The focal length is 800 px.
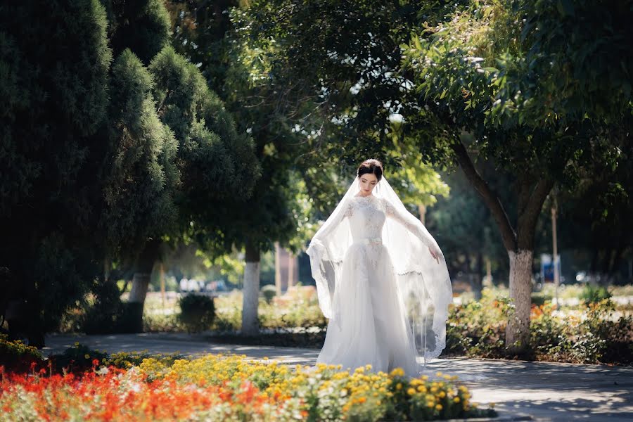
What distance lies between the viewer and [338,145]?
14594mm

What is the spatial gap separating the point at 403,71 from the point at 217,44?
455 centimetres

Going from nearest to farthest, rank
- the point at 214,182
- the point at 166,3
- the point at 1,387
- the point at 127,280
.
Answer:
1. the point at 1,387
2. the point at 214,182
3. the point at 166,3
4. the point at 127,280

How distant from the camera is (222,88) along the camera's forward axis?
16.4 m

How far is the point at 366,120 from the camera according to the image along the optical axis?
14.0m

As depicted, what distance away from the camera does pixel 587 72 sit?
291 inches

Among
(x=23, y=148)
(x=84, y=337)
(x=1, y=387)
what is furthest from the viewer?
(x=84, y=337)

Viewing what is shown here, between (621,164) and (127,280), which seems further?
(127,280)

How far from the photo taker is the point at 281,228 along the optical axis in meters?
19.5

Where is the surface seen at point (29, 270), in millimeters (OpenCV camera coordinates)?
(-4098, 850, 11469)

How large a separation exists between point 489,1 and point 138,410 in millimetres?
7275

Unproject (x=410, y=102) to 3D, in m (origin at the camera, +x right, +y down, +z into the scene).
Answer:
(1.70, -1.97, 14.52)

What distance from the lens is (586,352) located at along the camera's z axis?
1331 centimetres

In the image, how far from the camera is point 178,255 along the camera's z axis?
30.9 m

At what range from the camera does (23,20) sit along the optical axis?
11.4 meters

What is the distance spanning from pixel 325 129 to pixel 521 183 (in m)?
3.81

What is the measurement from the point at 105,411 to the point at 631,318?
40.9 feet

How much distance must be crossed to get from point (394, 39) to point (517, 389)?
22.2 ft

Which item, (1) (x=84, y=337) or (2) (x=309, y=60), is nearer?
(2) (x=309, y=60)

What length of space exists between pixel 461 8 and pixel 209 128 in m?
4.71

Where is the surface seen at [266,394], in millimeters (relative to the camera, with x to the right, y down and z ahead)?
(-420, 1531, 6703)

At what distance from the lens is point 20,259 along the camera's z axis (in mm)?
11812

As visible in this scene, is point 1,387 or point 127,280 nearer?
point 1,387
